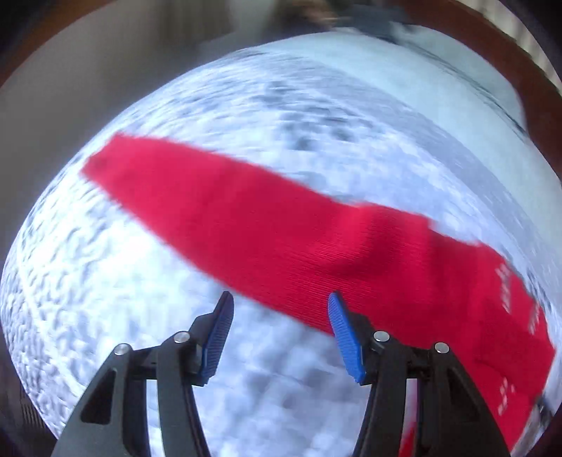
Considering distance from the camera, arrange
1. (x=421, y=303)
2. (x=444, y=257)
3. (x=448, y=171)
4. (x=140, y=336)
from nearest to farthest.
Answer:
(x=140, y=336)
(x=421, y=303)
(x=444, y=257)
(x=448, y=171)

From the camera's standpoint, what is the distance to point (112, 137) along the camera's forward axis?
0.23m

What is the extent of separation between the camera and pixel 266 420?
0.12 m

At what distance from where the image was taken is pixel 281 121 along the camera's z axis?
0.847ft

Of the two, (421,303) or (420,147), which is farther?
(420,147)

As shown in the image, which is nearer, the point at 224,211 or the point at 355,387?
the point at 355,387

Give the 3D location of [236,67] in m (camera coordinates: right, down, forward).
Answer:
(-0.091, -0.356, 0.336)

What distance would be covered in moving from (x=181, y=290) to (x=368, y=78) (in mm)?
560

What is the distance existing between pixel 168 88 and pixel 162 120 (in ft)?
0.47

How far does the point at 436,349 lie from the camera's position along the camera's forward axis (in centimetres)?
6.1

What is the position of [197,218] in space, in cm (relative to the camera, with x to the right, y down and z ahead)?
(-7.4, -1.8, 18.2)

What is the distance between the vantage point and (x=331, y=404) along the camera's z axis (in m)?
0.13

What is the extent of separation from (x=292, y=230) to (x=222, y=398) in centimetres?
14.8

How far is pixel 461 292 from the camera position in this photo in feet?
0.54

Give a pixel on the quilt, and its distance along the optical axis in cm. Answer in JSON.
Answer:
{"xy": [105, 281], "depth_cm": 14.6}

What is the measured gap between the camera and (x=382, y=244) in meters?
0.17

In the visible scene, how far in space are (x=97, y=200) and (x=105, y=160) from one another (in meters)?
0.07

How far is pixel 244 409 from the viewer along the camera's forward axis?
0.397ft
